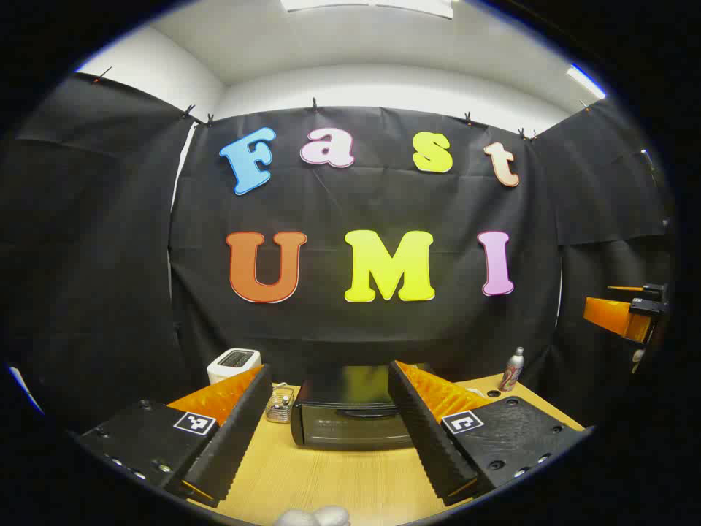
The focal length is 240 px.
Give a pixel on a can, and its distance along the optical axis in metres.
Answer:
(512,369), 0.566 metres

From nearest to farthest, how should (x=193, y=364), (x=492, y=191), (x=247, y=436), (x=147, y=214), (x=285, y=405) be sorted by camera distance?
(x=247, y=436) → (x=285, y=405) → (x=147, y=214) → (x=193, y=364) → (x=492, y=191)

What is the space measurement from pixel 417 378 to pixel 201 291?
3.112 ft

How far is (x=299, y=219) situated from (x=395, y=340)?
25.83 inches

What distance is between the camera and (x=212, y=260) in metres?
0.833

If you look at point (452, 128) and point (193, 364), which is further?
point (452, 128)

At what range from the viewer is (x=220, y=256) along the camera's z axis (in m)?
0.846

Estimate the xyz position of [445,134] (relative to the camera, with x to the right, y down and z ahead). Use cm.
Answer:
(50.2, -74.8, 95.8)

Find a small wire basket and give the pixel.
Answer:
(280,405)

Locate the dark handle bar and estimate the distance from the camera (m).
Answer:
(366, 413), 0.364 m

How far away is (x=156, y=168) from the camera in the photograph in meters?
0.636

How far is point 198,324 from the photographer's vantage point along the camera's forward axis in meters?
0.801

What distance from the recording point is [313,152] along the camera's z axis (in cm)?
91.9

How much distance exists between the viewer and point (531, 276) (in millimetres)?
876

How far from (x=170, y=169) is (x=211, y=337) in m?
0.859

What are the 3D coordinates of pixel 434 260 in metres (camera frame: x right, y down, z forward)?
(0.337, -0.013, 0.887)

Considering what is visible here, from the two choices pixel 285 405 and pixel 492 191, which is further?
pixel 492 191

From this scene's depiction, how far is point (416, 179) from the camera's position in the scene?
3.052 feet

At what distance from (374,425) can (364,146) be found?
1132 millimetres

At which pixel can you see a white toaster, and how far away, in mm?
[234, 363], 562 mm

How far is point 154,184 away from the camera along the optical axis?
0.641 m

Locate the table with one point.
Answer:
(336, 475)
